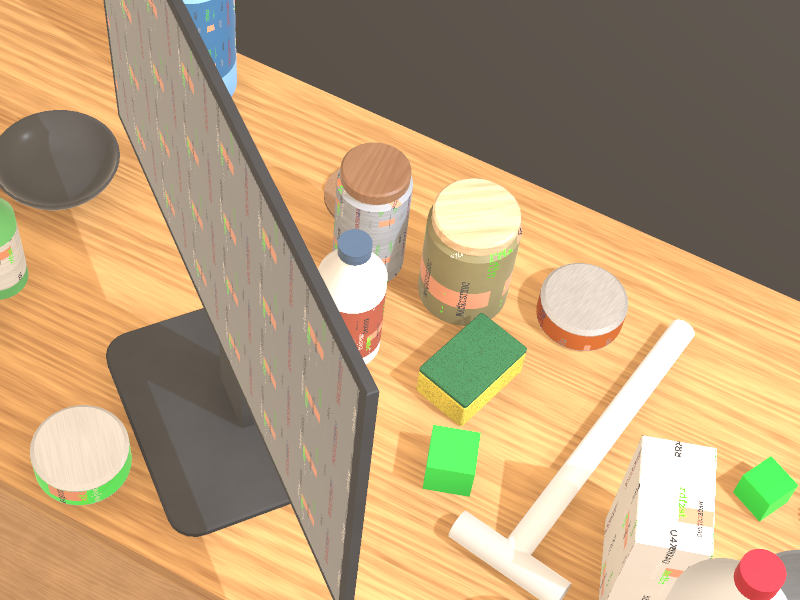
[INFO] distance from camera to the block seen at (x=451, y=460): 4.1 feet.
[INFO] the cube seen at (x=765, y=488) camera distance: 4.2 feet.
[INFO] pixel (x=353, y=383) depth estimate: 2.7 feet.
[INFO] depth to the can seen at (x=81, y=455): 4.1 feet.
